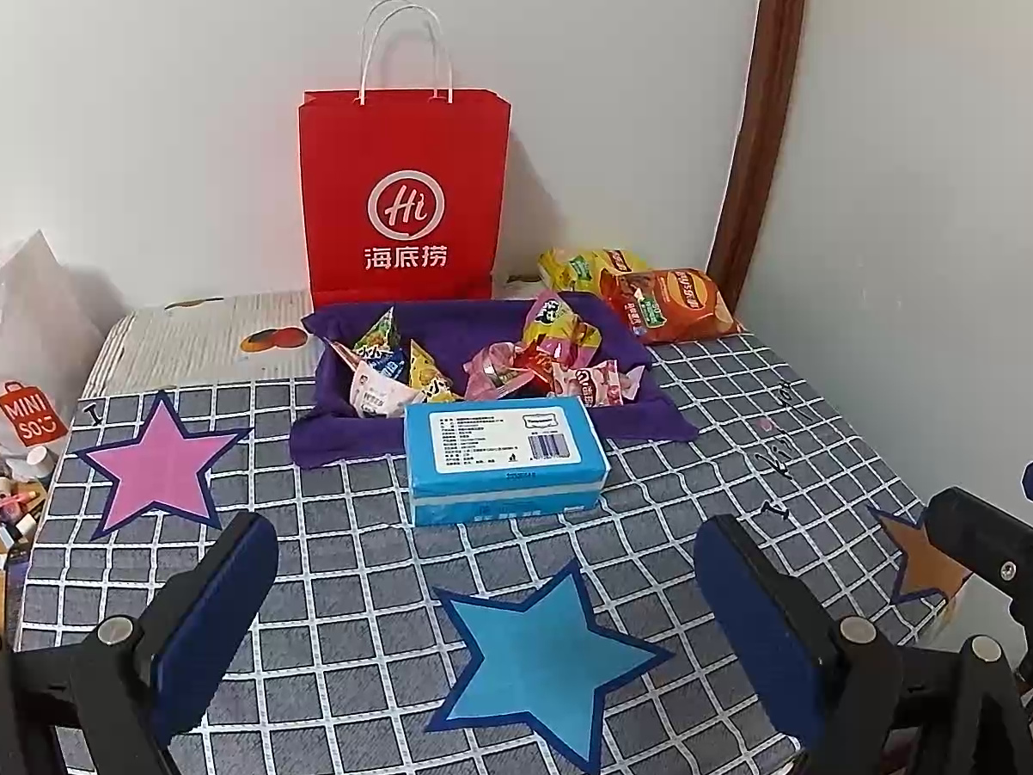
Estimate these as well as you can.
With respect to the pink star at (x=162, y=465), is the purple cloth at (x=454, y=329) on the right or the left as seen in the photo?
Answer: Right
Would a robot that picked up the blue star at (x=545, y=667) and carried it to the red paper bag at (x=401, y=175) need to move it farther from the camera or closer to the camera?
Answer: Farther
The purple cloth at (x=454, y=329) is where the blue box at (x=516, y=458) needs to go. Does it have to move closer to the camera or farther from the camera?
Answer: Farther
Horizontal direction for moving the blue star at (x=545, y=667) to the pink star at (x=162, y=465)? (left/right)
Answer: Left
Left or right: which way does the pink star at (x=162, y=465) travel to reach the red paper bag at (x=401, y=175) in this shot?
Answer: Right
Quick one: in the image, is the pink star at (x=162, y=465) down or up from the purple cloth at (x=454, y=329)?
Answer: Down
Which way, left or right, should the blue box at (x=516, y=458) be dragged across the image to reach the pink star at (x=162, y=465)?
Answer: Left
